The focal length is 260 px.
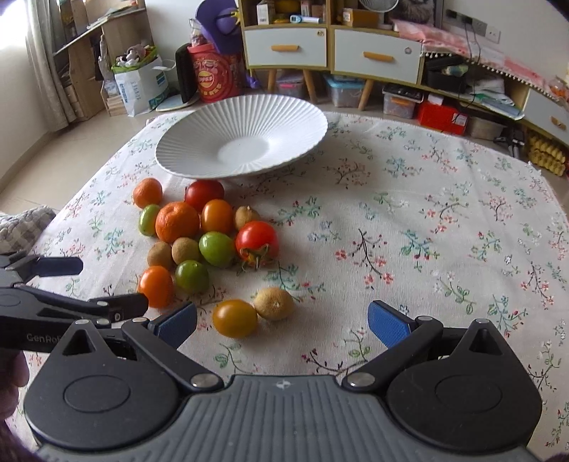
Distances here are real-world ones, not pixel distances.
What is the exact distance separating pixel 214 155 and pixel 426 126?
105.6 centimetres

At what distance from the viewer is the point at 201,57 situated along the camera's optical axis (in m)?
1.02

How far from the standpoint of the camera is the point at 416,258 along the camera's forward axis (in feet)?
0.68

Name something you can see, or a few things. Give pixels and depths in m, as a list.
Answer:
- white bag (142, 85): 1.147 m
- yellow-orange tomato (235, 317): 0.167 m
- drawer cabinet (338, 50): 0.842 m
- white ribbed plate (199, 142): 0.315 m
- small brown fruit (274, 303): 0.172 m

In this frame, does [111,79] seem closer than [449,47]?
No

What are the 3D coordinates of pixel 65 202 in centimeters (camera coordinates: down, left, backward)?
(-16.5, 92.6, -84.5)

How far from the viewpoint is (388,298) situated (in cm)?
18.9

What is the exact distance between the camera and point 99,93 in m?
1.46

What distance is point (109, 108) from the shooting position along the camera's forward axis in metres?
1.35

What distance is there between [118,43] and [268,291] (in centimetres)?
179.3

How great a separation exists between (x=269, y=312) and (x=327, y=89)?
123.6cm

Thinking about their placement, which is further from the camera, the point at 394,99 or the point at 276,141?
the point at 394,99

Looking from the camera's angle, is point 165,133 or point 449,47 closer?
point 165,133

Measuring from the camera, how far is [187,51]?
3.322 ft

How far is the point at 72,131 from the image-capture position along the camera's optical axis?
1398 millimetres

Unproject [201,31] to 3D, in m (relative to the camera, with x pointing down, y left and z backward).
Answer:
(-1.008, 0.387, -0.928)

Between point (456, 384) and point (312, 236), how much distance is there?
0.609 feet

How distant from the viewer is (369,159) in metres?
0.30
